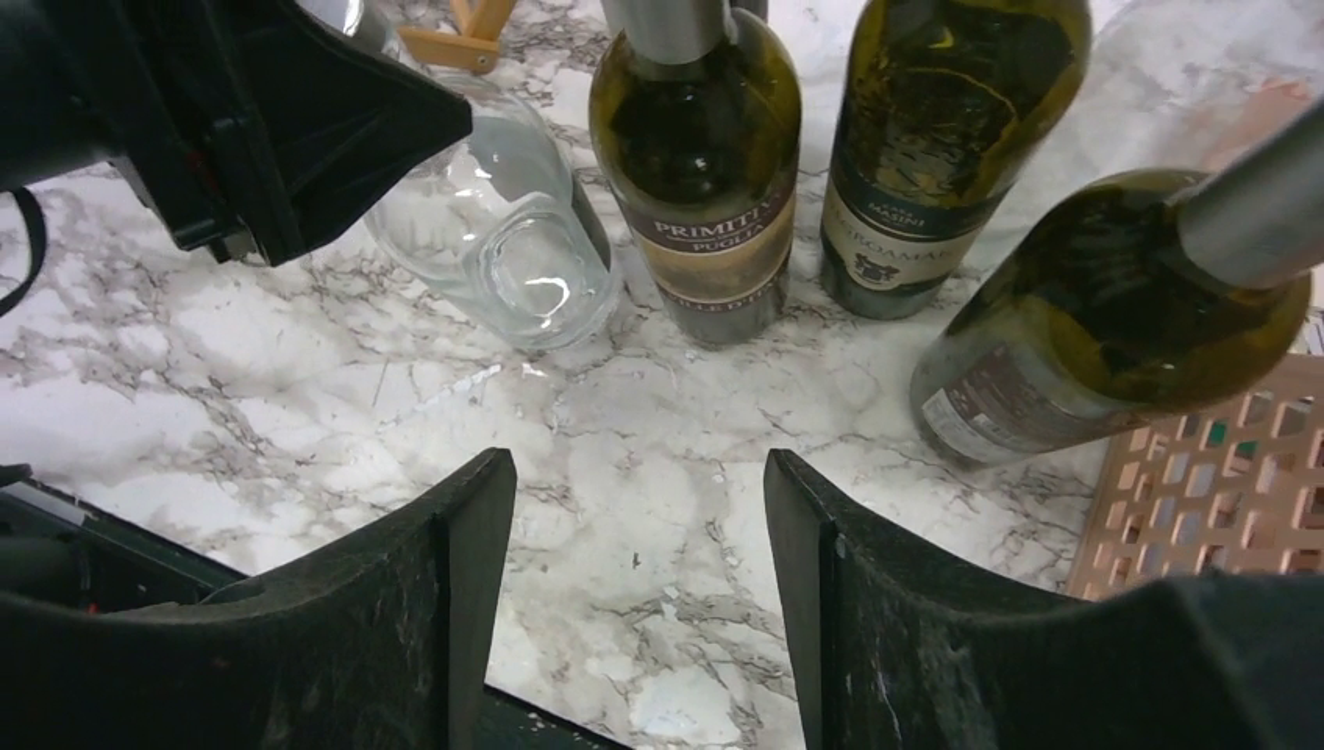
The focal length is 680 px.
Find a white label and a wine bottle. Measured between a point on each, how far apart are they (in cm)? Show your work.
White label: at (889, 261), depth: about 30.5 cm
Wine bottle: at (1132, 319), depth: about 17.9 cm
Gap across the image: about 4.4 cm
Depth gap = 30.5 - 17.9 = 12.6 cm
Total distance = sqrt(gap across the image^2 + depth gap^2) = sqrt(4.4^2 + 12.6^2) = 13.3 cm
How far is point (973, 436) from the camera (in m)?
0.296
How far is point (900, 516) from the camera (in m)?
0.366
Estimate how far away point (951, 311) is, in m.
0.386
